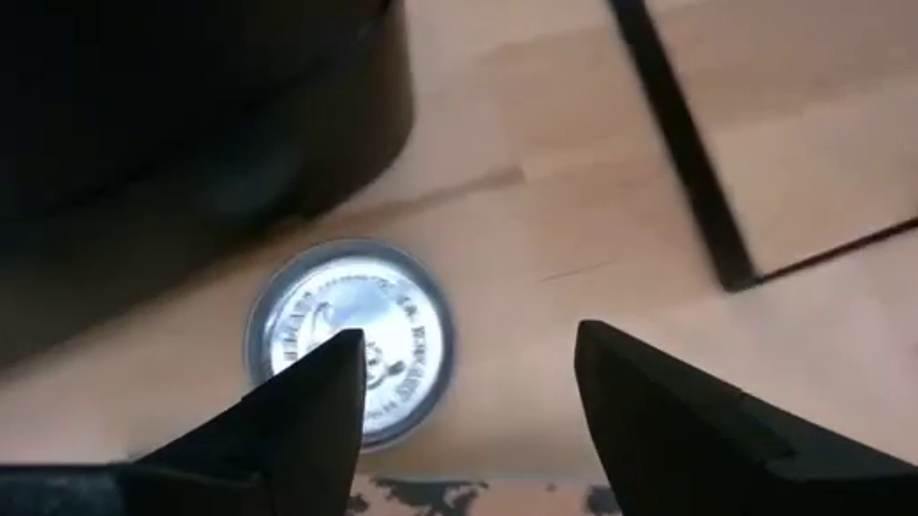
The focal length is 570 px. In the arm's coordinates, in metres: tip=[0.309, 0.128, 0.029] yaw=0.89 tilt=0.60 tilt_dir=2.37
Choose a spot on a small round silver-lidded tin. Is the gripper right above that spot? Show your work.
Small round silver-lidded tin: pixel (400, 337)
Where the gripper would land: (448, 363)
Offset right in the picture ≈ -0.012 m
Offset up in the picture ≈ 0.007 m
Picture right, in the arm's axes = (cos(yaw), sin(yaw)) = (cos(0.89), sin(0.89)) = (0.629, 0.777)
Picture up, in the arm's axes = (-sin(yaw), cos(yaw)) = (-0.777, 0.629)
Move = offset right × picture right + offset up × picture up = -0.012 × (0.629, 0.777) + 0.007 × (-0.777, 0.629) = (-0.013, -0.005) m
Goal = tip + move = (0.309, 0.128) + (-0.013, -0.005) = (0.296, 0.123) m
Distance to move = √((-0.013)² + (-0.005)²) = 0.014 m
Lined up (within 0.02 m)? 0.014 < 0.02, so yes
